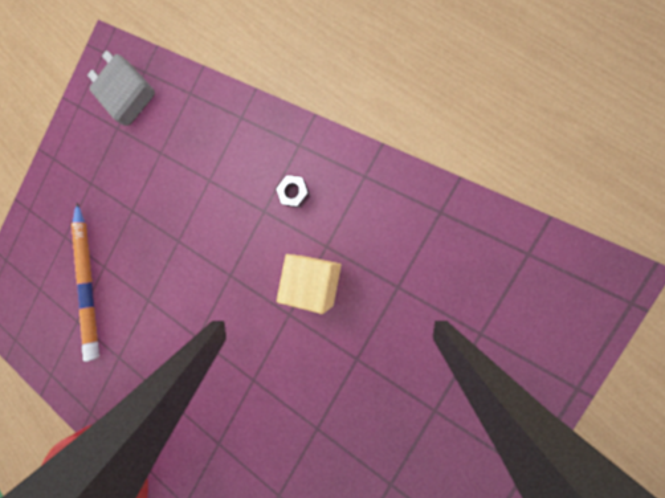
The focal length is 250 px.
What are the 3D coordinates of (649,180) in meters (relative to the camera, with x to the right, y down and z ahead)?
(0.178, -0.039, 0.141)

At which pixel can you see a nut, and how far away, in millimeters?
(289,187), 184 millimeters

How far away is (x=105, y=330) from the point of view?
0.714 ft

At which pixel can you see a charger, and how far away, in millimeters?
[121,89], 211 millimeters

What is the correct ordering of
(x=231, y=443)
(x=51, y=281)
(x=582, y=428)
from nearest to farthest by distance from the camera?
(x=582, y=428) < (x=231, y=443) < (x=51, y=281)

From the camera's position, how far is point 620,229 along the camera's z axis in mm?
143

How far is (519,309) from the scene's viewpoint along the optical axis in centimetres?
15.1

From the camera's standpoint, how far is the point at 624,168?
0.474 ft

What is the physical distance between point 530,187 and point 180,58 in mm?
289

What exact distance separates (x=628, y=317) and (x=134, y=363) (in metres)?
0.340

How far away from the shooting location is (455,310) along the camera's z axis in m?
0.159

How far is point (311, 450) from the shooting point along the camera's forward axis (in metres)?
0.173

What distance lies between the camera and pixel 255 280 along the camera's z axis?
0.623ft

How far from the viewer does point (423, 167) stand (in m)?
0.168

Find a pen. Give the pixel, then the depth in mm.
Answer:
[85,286], 216 mm

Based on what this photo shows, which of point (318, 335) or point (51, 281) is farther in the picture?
point (51, 281)

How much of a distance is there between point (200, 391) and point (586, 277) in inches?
10.59

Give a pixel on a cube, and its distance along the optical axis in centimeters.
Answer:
(309,282), 14.9 centimeters

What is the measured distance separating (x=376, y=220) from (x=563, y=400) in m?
0.149

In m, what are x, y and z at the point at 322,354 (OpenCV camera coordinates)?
(-0.007, 0.073, 0.175)

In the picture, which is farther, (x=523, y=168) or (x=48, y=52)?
(x=48, y=52)
